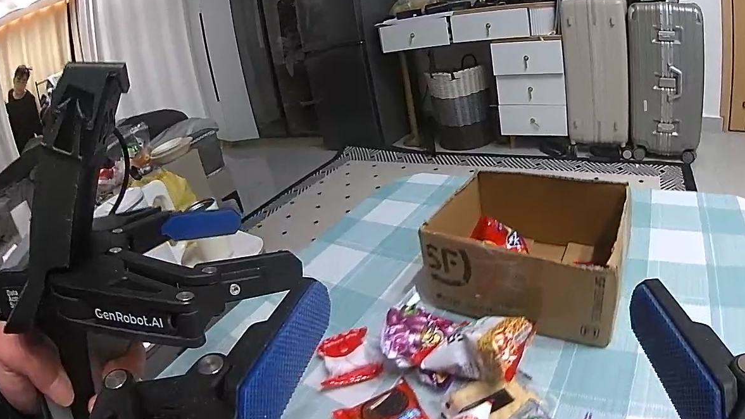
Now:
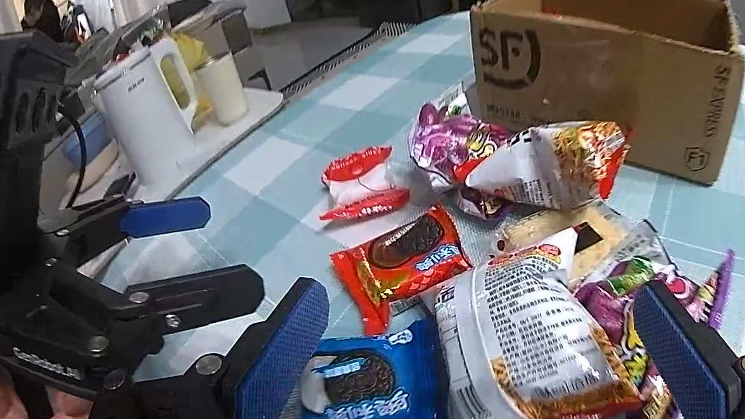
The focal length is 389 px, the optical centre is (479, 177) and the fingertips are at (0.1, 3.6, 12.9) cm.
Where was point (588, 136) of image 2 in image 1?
[499, 338]
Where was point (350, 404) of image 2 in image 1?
out of view
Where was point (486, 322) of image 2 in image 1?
out of view
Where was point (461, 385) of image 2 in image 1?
out of view
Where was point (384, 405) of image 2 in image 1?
out of view
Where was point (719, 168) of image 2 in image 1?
[610, 335]
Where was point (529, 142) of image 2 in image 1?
[461, 340]
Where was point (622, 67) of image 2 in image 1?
[528, 278]
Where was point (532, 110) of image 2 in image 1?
[468, 300]
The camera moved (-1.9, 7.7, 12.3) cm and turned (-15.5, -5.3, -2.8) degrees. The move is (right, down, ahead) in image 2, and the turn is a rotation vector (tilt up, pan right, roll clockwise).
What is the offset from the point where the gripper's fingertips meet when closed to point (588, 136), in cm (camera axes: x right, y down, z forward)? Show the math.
In image 1: (499, 338)
Lens distortion: too large to triangulate
Depth ≈ 22.1 cm
Right of the camera = (x - centre x) · depth / focal length = (588 - 479) · 22.1 / 389 = 6.2 cm
Down from the camera = (y - centre y) · depth / focal length = (136 - 177) · 22.1 / 389 = -2.3 cm
Offset = (right, down, depth) - fingertips = (6.2, -2.3, 22.1) - (0.1, 3.6, 12.9) = (6.1, -5.9, 9.2) cm
Between the fingers? no
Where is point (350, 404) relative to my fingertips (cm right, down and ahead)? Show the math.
In image 1: out of view, so can't triangulate
Depth ≈ 15.5 cm
Right of the camera ≈ -6.2 cm
Down from the camera ≈ 10.8 cm
Offset = (right, down, depth) - fingertips = (-6.2, 10.8, 15.5) - (0.1, 3.6, 12.9) = (-6.3, 7.2, 2.6) cm
Between the fingers? no
